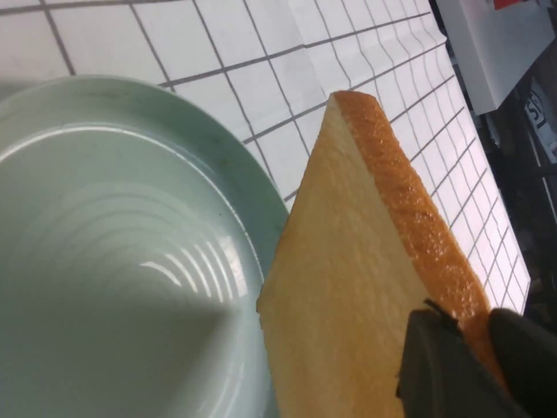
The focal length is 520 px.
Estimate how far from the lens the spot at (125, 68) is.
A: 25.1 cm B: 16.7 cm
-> A
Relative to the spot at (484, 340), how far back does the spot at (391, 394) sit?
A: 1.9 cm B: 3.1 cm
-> B
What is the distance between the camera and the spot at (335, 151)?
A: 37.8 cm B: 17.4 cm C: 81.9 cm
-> B
